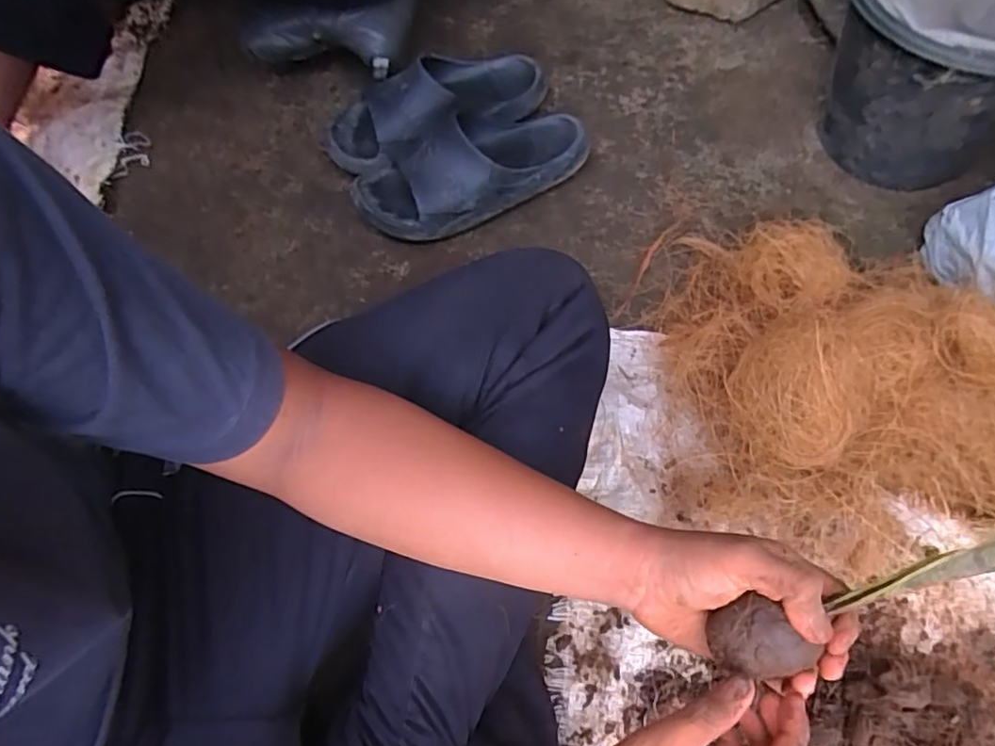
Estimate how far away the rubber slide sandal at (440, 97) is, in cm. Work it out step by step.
Edge pixels: (326, 144), (543, 71)
True size ≈ 30.3 cm
Size in the image = √((543 - 326)² + (144 - 71)²) = 229 px
Focal length ≈ 590 px
Distance from the camera = focal length × true size / size in the image = 590 × 30.3 / 229 = 78.1 cm
